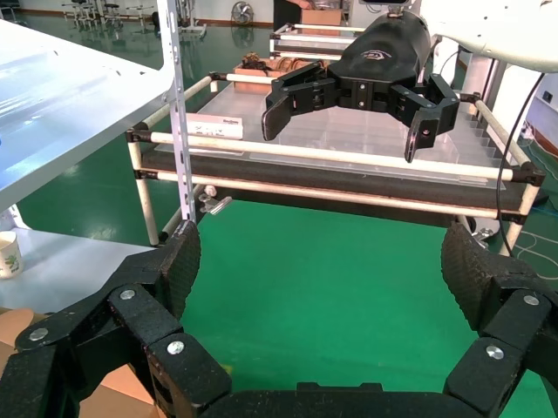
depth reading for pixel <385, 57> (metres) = 0.33
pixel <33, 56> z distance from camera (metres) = 0.65
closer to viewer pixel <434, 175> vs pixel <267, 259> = pixel <267, 259>
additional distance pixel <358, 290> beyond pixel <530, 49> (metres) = 0.16
